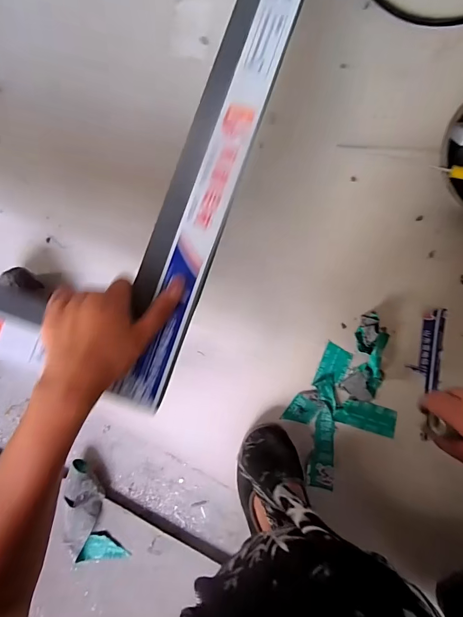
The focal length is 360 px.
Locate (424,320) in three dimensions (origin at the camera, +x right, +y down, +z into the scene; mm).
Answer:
(284, 18, 537)

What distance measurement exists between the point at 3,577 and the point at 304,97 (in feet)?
2.06

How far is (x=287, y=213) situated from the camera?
20.75 inches

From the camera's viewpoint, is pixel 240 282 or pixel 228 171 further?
pixel 240 282

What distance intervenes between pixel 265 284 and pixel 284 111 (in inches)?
9.71

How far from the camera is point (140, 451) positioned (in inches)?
22.39

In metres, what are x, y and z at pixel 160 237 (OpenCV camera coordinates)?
(-0.071, -0.071, 0.365)

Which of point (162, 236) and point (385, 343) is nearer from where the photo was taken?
point (162, 236)

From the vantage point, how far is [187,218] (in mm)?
365

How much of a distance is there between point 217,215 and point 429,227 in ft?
1.10

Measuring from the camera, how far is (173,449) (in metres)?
0.56

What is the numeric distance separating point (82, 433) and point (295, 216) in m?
0.46

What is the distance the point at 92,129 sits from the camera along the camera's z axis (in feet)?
1.67

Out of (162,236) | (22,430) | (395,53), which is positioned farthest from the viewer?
(395,53)

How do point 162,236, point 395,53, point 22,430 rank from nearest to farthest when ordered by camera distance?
point 22,430
point 162,236
point 395,53

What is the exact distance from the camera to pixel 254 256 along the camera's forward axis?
1.754 ft

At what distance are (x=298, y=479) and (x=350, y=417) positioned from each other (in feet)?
0.39

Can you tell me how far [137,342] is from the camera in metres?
0.33

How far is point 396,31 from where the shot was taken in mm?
503

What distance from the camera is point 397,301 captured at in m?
0.54

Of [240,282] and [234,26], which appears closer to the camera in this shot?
[234,26]

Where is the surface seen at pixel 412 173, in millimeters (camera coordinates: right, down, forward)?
(259, -193, 521)

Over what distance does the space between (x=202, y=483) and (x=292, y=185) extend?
0.47 metres
